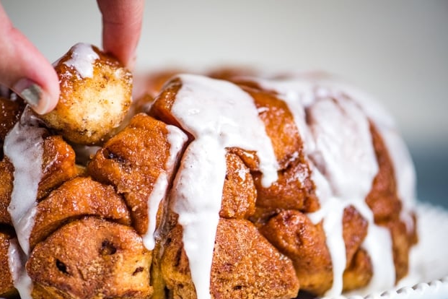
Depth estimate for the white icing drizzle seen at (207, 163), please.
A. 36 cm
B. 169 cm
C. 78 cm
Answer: A
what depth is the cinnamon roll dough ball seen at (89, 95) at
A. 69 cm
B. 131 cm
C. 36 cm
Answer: C
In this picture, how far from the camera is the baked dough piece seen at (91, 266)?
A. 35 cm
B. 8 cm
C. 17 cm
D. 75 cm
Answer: A
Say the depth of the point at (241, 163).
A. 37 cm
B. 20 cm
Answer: A
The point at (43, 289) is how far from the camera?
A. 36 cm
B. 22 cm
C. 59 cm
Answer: A
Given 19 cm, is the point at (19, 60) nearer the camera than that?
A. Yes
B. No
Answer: B
